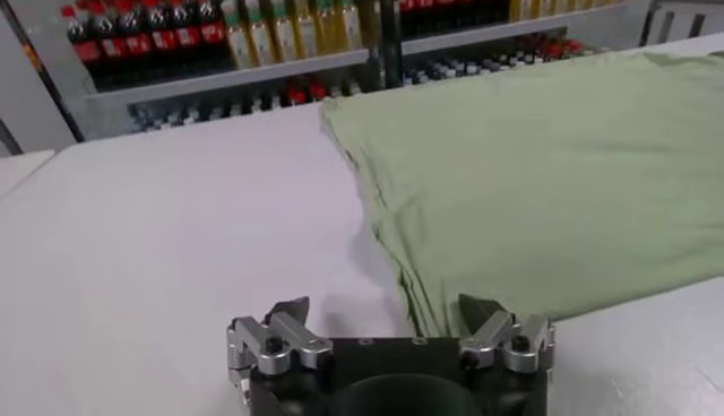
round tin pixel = Not in the image
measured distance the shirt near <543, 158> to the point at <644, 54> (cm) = 41.2
